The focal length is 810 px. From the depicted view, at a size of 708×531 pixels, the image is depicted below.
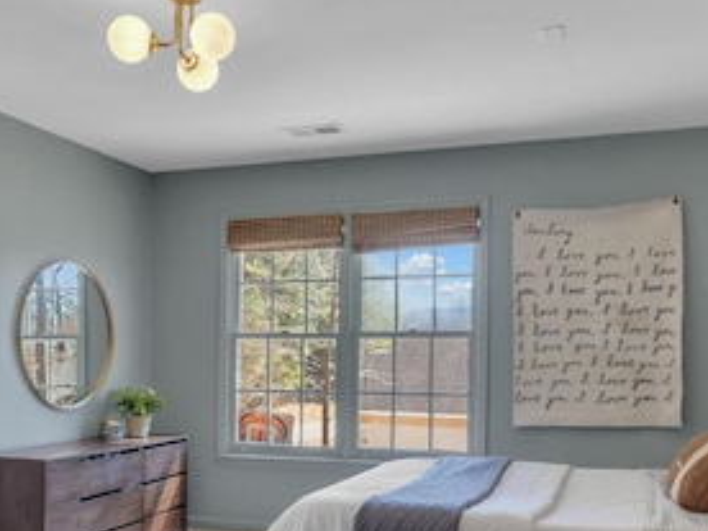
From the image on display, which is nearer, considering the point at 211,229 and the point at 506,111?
the point at 506,111

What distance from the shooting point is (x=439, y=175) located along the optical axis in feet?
17.4

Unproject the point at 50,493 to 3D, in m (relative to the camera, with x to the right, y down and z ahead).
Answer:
(-1.57, 1.18, 3.99)

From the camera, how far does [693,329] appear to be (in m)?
4.72

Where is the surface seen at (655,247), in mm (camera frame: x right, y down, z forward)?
(1744, -84, 4811)

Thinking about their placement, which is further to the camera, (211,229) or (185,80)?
(211,229)

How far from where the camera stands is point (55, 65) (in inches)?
151

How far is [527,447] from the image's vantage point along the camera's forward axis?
4.89 meters

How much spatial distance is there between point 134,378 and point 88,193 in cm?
131

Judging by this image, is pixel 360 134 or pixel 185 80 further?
pixel 360 134

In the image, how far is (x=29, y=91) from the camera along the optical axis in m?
4.18

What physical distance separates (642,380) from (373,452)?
173 centimetres

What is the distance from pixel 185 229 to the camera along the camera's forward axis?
5.81m

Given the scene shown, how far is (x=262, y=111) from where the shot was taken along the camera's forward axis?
4519mm

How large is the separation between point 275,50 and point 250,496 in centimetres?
308

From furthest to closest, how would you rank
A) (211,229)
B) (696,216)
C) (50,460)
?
(211,229), (696,216), (50,460)

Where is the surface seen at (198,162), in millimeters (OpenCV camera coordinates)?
(-1073, -684, 5642)

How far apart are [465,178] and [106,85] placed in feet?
7.45

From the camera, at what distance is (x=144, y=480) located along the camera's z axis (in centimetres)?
483

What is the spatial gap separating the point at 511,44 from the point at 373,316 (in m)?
2.22

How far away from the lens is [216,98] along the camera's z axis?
4.31 metres

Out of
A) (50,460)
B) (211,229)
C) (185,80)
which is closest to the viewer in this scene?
(185,80)

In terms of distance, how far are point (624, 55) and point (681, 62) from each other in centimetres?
30
